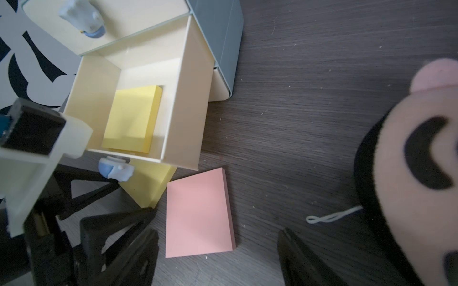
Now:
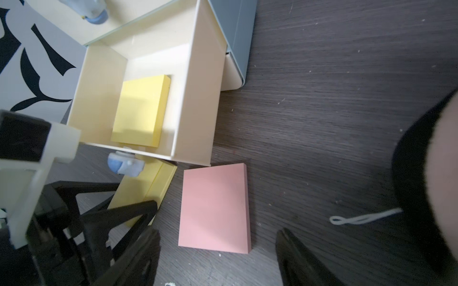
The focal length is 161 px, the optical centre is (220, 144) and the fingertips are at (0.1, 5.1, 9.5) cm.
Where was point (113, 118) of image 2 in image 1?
[105, 125]
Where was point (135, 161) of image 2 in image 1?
[126, 165]
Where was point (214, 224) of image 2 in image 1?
[201, 227]
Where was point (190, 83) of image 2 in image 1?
[180, 94]
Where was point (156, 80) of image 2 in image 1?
[148, 90]
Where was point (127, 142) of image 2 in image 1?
[118, 148]
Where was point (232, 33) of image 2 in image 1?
[219, 50]
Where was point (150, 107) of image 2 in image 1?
[141, 115]
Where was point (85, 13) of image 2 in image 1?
[83, 28]
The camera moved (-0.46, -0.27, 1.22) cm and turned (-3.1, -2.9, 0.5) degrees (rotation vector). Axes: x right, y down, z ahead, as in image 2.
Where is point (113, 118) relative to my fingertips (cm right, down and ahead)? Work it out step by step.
Match in image 1: (105, 125)
Lens distortion: small
With the camera's turn undone = (105, 125) rotated by (3.1, 2.9, -0.5) degrees = (116, 118)
Disparity in x = 116 - 113 = 3 px, too small to triangulate
Estimated depth ≈ 21.6 cm
Right of the camera ≈ -14.4 cm
Down from the camera ≈ -3.3 cm
Offset = (right, down, depth) - fingertips = (-14.4, -3.3, 21.6) - (0.1, 5.1, 9.5) = (-14.5, -8.4, 12.1) cm
Between the fingers? no
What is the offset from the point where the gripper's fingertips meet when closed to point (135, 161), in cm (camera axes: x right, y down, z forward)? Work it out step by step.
Match in image 1: (126, 165)
Lens distortion: small
With the camera's turn undone = (126, 165) rotated by (3.1, 2.9, -0.5) degrees = (137, 156)
Disparity in y = 156 - 161 = -5 px, too small to triangulate
Estimated depth ≈ 15.7 cm
Right of the camera ≈ -8.3 cm
Down from the camera ≈ 1.5 cm
Offset = (right, down, depth) - fingertips = (-8.3, 1.5, 15.7) - (0.1, 5.1, 9.5) = (-8.4, -3.6, 6.2) cm
Between the fingers? no
